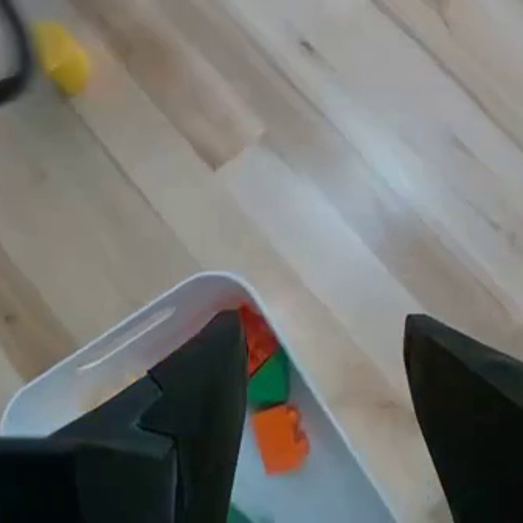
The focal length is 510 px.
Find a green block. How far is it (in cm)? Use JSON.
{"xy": [269, 380], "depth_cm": 27.6}
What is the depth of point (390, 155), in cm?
32.1
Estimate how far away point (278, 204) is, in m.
0.32
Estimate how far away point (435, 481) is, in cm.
28.8
